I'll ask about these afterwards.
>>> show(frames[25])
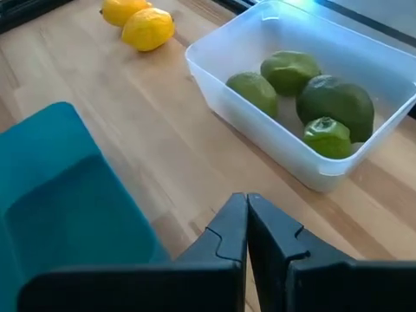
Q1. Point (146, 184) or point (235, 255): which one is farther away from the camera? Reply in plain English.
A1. Between point (146, 184) and point (235, 255), the object deeper in the scene is point (146, 184).

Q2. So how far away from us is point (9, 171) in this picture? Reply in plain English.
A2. Looking through the camera, point (9, 171) is about 274 millimeters away.

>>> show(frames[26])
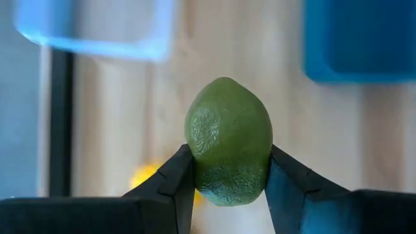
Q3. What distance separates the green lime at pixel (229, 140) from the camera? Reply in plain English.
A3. The estimated depth of the green lime at pixel (229, 140) from the camera is 84 millimeters.

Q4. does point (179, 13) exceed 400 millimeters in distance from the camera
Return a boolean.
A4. false

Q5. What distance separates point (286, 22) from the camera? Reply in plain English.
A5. The camera sees point (286, 22) at a depth of 225 millimeters.

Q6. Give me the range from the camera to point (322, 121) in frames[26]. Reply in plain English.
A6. Seen from the camera, point (322, 121) in frames[26] lies at a depth of 220 millimeters.

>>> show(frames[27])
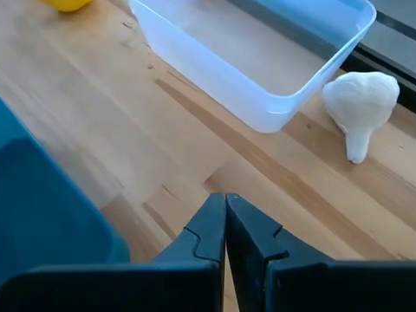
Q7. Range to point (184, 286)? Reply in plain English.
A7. Point (184, 286) sits 34 millimeters from the camera.

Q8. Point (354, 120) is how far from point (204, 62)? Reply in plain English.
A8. Taking depth into account, point (204, 62) and point (354, 120) are 128 millimeters apart.

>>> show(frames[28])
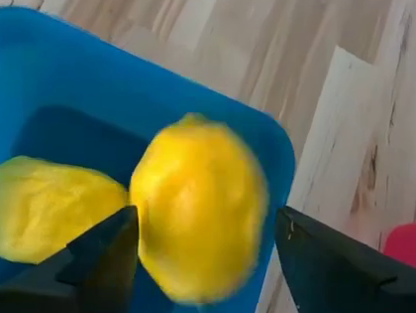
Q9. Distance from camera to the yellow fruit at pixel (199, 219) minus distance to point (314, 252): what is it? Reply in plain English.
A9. The camera's distance to the yellow fruit at pixel (199, 219) is greater than its distance to point (314, 252) by 25 millimeters.

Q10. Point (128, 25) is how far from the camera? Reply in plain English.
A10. The distance from the camera to point (128, 25) is 180 millimeters.

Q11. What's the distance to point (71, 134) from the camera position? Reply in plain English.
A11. The camera sees point (71, 134) at a depth of 158 millimeters.

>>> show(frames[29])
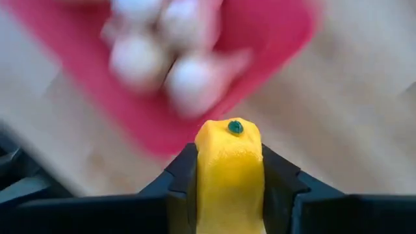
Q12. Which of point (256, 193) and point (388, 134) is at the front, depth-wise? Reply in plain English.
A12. When point (256, 193) and point (388, 134) are compared by distance to the camera, the closer is point (256, 193).

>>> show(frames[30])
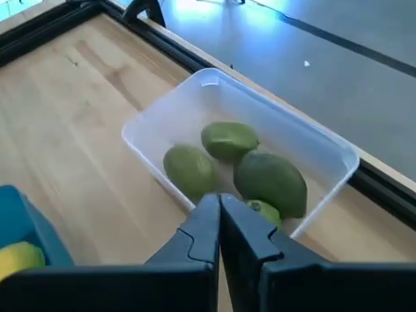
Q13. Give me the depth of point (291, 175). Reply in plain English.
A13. Point (291, 175) has a depth from the camera of 246 millimeters.

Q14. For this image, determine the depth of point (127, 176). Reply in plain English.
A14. Seen from the camera, point (127, 176) lies at a depth of 325 millimeters.

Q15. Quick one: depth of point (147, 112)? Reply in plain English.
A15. Seen from the camera, point (147, 112) lies at a depth of 287 millimeters.

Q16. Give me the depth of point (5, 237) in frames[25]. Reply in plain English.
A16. The depth of point (5, 237) in frames[25] is 268 millimeters.

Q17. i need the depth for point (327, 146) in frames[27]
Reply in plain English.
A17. Point (327, 146) in frames[27] is at a depth of 245 millimeters.

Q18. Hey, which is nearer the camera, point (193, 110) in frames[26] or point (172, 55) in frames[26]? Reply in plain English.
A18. Between point (193, 110) in frames[26] and point (172, 55) in frames[26], the one closer to the camera is point (193, 110) in frames[26].

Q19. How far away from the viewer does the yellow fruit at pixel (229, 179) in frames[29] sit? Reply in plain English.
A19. As far as I can tell, the yellow fruit at pixel (229, 179) in frames[29] is 80 millimeters from the camera.

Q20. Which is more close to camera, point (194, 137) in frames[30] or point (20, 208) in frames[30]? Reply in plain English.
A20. The nearer to the camera, of point (194, 137) in frames[30] and point (20, 208) in frames[30], is point (20, 208) in frames[30].

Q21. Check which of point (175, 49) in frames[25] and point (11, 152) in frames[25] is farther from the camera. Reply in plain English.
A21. Of point (175, 49) in frames[25] and point (11, 152) in frames[25], the one with the larger depth is point (175, 49) in frames[25].

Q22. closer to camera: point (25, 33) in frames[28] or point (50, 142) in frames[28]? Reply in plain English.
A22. Weighing point (25, 33) in frames[28] against point (50, 142) in frames[28] for camera distance, the nearer is point (25, 33) in frames[28].

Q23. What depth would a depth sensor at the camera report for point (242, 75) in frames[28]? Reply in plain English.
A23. In camera coordinates, point (242, 75) in frames[28] has a depth of 196 millimeters.

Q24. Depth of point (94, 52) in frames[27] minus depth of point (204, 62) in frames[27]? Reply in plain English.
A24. The distance from the camera to point (94, 52) in frames[27] exceeds that to point (204, 62) in frames[27] by 73 millimeters.

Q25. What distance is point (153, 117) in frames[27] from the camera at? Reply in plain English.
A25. Point (153, 117) in frames[27] appears at a camera distance of 264 millimeters.

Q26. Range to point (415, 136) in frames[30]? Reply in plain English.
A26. The distance from the camera to point (415, 136) in frames[30] is 1311 millimeters.

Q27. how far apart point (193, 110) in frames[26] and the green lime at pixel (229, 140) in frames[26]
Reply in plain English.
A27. Point (193, 110) in frames[26] and the green lime at pixel (229, 140) in frames[26] are 21 millimeters apart.

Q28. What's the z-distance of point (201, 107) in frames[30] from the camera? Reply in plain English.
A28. Looking through the camera, point (201, 107) in frames[30] is about 340 millimeters away.

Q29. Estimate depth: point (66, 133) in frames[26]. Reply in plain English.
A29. The distance from the camera to point (66, 133) in frames[26] is 245 millimeters.

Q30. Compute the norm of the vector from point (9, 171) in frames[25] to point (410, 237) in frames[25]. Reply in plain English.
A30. Between point (9, 171) in frames[25] and point (410, 237) in frames[25], the distance is 352 millimeters.

